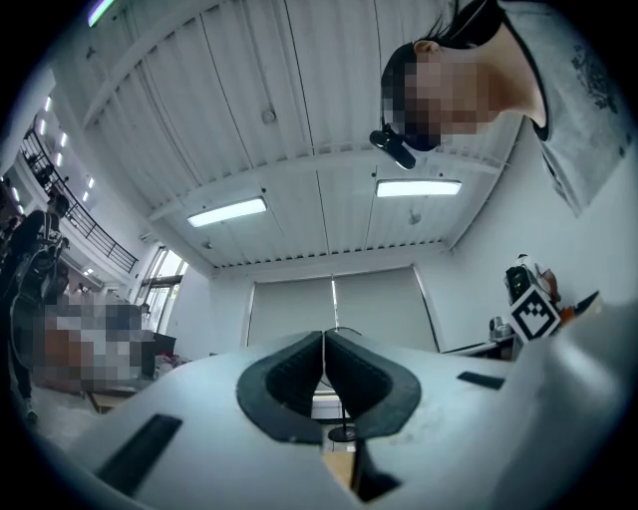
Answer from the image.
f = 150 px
Q: How far is pixel x=309, y=251 from me, looking through this camera?
A: ~2.95 m.
Q: From where this photo was taken, how far away is pixel x=302, y=142?
A: ~1.36 m.
Q: Need to know how much deeper pixel x=370, y=264 is than pixel x=380, y=209.
A: ~0.77 m.
Q: Estimate the camera's range to pixel x=450, y=324.
A: ~2.02 m.
Q: Not the pixel distance, the real one: how far is pixel x=198, y=220 from pixel x=380, y=209?
A: ~2.61 m.
Q: Check which of pixel x=198, y=220 and pixel x=217, y=296 is farther from the camera.
A: Pixel x=217, y=296.
